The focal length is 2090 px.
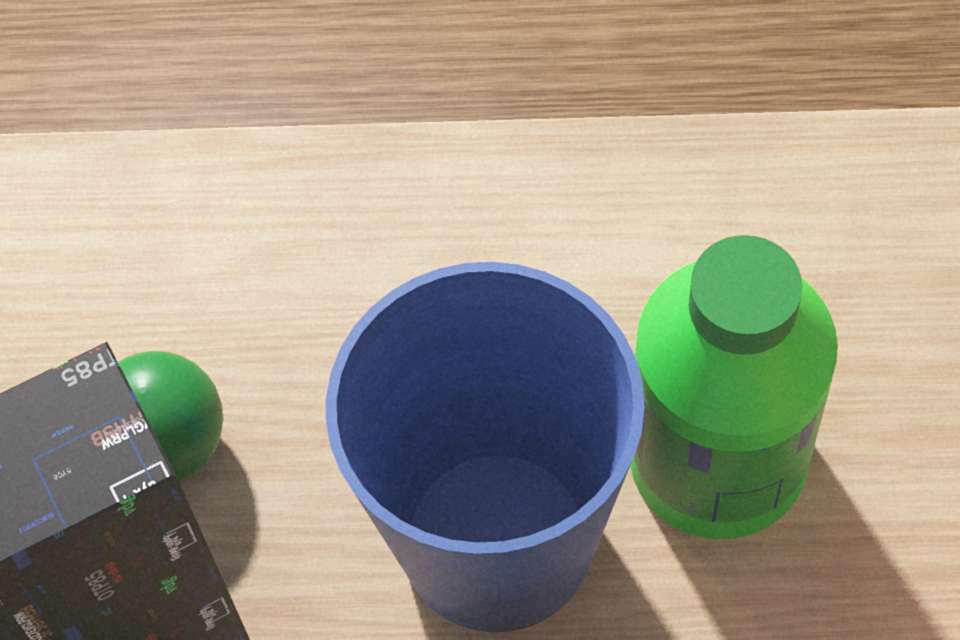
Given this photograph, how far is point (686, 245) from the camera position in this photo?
704 mm

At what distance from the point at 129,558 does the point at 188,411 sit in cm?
13.2

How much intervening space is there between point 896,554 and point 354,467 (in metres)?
0.19

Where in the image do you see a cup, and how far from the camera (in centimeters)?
[487, 435], 65.7 centimeters

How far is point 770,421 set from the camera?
58.1cm

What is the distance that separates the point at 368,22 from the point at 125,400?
115.6 cm

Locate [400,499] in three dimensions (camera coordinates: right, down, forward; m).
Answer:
(-0.024, 0.055, 0.643)

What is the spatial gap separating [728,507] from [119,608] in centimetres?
19.4

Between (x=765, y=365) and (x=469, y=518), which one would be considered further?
(x=469, y=518)

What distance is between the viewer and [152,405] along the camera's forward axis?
639mm

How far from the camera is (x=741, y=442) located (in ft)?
1.93

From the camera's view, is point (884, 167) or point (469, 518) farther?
point (884, 167)

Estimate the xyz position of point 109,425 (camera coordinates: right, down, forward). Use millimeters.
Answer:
(-88, 25, 497)

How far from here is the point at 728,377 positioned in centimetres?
57.4

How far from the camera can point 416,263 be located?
27.77 inches

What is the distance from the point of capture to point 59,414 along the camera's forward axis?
19.62 inches

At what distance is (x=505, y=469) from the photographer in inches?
26.24
